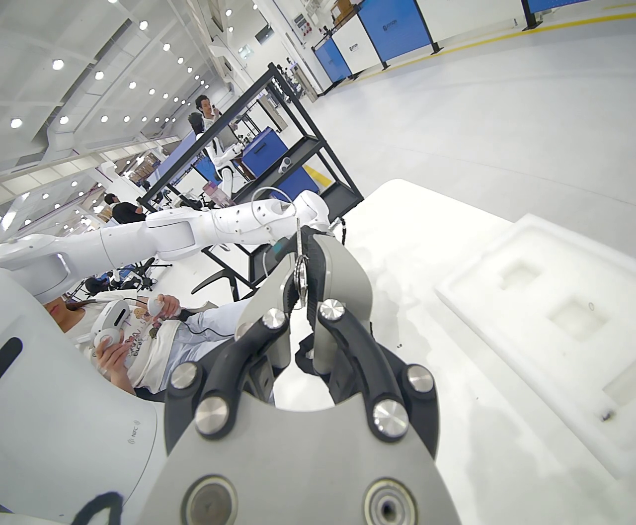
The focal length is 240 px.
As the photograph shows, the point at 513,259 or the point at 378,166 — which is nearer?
the point at 513,259

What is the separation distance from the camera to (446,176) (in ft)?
4.77

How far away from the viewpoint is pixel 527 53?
5.634ft

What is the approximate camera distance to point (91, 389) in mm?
355

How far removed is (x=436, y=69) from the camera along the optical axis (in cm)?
263.5

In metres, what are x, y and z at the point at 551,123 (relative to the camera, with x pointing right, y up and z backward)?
(1.348, 0.725, -1.192)

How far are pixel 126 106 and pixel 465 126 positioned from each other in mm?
6832

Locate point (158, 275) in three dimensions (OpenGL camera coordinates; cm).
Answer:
(-280.8, -41.3, -433.6)

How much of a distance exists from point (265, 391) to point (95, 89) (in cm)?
648.5

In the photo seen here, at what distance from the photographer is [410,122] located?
2.19m

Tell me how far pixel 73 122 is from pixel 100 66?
4.372 feet

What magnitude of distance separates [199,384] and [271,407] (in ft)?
0.07

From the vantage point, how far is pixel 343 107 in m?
3.95

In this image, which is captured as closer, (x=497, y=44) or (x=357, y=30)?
(x=497, y=44)

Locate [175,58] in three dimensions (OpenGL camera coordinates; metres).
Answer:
(-3.090, 4.462, -5.142)

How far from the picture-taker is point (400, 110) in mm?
2512

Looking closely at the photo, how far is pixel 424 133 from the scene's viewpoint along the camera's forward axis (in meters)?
1.93

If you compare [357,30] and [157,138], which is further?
[157,138]

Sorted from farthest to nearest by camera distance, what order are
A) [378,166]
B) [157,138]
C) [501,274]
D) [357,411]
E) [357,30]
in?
[157,138] → [357,30] → [378,166] → [501,274] → [357,411]

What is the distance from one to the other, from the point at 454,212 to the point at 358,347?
0.57m

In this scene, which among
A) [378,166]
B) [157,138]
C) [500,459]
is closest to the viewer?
[500,459]

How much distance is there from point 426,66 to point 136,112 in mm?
6246

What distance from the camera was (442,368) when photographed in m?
0.36
